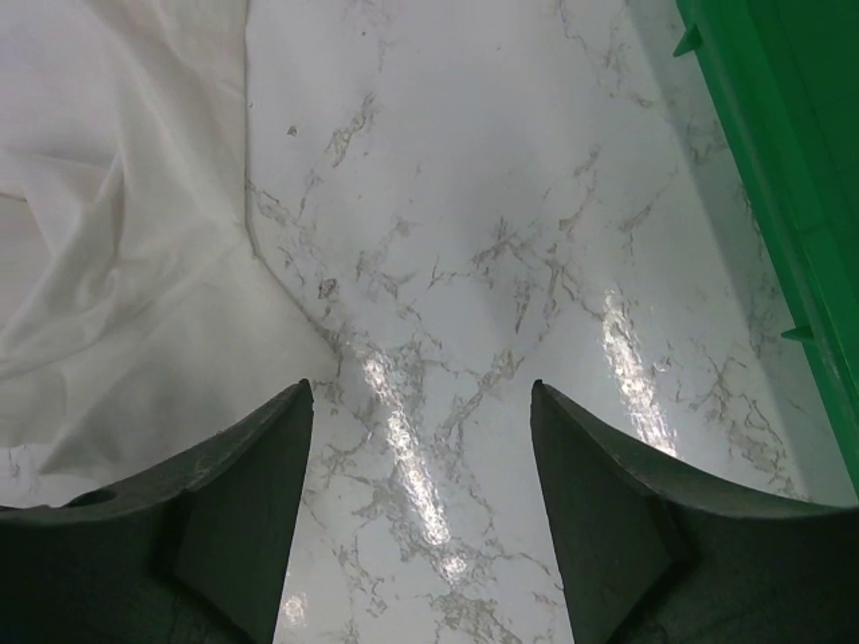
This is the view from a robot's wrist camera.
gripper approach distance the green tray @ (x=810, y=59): 0.14 metres.
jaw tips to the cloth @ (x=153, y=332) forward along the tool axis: 0.11 metres.
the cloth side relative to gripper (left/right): Left.
